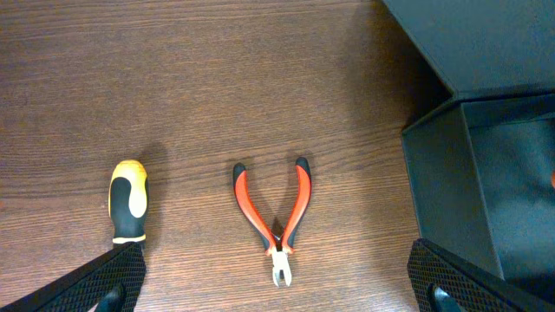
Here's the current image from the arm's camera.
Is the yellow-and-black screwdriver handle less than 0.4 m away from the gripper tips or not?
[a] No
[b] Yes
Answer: [b]
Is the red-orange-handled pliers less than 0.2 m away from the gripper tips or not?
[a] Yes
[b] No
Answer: [a]
